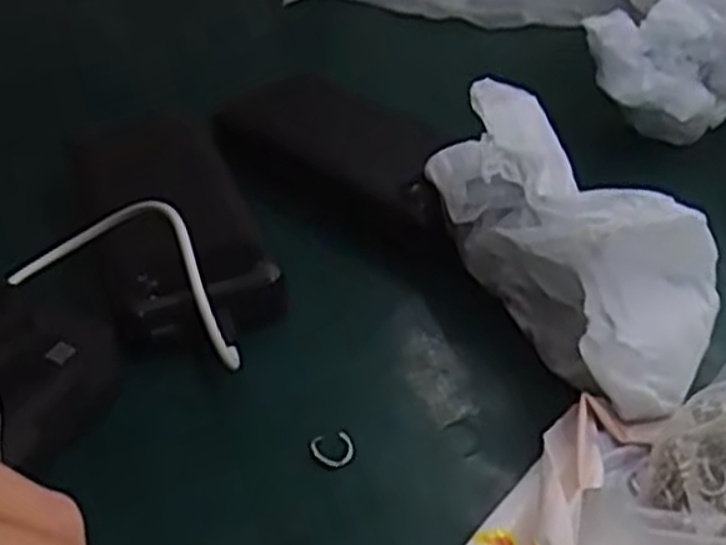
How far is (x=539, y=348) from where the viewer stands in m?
0.383

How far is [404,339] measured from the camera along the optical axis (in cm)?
38.6

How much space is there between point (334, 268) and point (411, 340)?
2.04 inches

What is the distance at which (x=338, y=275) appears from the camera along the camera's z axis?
410 mm

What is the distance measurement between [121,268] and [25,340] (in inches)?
2.39

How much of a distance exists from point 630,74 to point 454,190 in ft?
0.420

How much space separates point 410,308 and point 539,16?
30.2 centimetres

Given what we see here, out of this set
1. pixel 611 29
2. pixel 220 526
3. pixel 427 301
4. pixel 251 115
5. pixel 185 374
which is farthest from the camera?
pixel 251 115

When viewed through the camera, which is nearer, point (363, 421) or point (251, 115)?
point (363, 421)

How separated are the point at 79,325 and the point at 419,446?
136mm

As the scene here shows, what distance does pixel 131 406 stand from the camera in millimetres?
357

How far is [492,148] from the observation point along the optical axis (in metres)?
0.385

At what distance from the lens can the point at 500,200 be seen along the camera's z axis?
403mm

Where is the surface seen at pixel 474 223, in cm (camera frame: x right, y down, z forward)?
(4.7, -2.1, 40.4)

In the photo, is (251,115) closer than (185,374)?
No

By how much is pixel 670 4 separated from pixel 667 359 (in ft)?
0.725

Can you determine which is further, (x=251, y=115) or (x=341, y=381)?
(x=251, y=115)

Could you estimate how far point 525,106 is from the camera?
0.404 m

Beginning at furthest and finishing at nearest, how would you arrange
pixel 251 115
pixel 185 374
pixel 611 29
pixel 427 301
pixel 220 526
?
pixel 251 115 → pixel 611 29 → pixel 427 301 → pixel 185 374 → pixel 220 526

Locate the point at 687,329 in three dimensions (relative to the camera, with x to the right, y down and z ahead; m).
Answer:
(0.121, 0.021, 0.356)

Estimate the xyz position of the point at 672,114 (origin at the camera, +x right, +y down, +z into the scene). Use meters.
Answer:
(0.159, -0.081, 0.491)

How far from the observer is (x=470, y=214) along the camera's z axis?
0.402 m

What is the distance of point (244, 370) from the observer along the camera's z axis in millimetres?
369
